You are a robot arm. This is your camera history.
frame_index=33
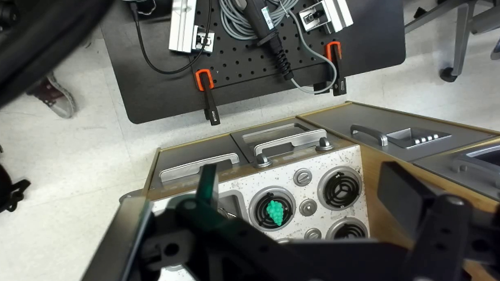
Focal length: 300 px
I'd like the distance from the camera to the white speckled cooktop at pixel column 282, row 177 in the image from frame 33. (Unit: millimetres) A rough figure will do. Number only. 826
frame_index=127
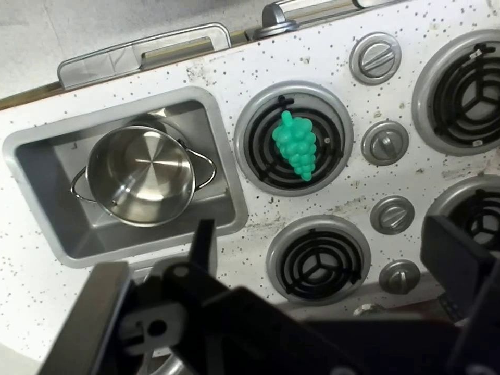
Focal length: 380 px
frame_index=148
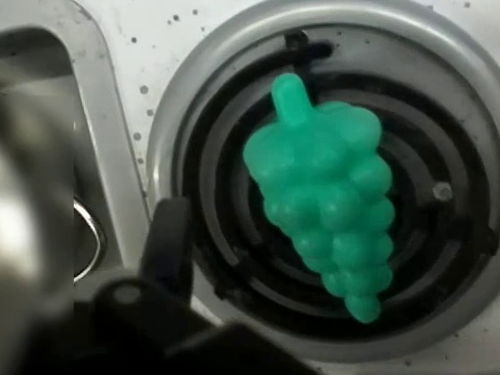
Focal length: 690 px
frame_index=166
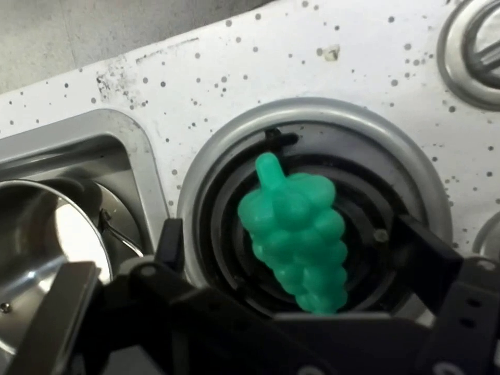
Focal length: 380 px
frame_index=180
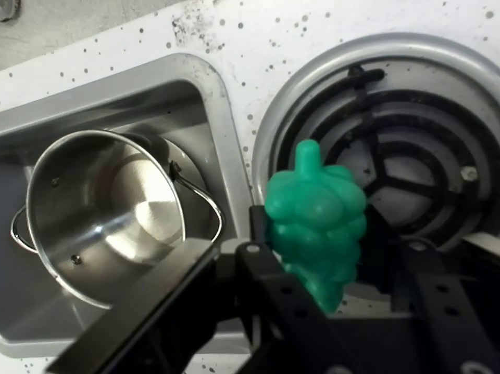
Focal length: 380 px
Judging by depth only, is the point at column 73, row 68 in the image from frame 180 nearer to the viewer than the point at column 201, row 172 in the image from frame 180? Yes.
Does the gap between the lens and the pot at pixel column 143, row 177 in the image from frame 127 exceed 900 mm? No.
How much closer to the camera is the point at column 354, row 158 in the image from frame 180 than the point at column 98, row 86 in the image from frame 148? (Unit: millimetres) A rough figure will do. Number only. 63
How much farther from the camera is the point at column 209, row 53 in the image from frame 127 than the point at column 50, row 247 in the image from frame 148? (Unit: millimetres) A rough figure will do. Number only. 107
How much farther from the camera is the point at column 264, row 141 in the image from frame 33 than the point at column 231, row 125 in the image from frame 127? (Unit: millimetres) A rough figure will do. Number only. 639
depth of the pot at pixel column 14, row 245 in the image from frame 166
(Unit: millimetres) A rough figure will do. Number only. 285
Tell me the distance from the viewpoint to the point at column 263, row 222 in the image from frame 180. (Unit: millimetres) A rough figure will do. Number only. 153
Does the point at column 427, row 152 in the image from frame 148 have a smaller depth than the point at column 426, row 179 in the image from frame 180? No.
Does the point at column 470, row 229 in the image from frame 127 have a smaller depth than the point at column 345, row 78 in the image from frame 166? No.
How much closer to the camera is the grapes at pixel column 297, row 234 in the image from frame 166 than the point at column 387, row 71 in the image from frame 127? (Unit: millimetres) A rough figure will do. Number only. 232
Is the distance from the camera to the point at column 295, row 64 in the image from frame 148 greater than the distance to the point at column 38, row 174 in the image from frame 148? No.
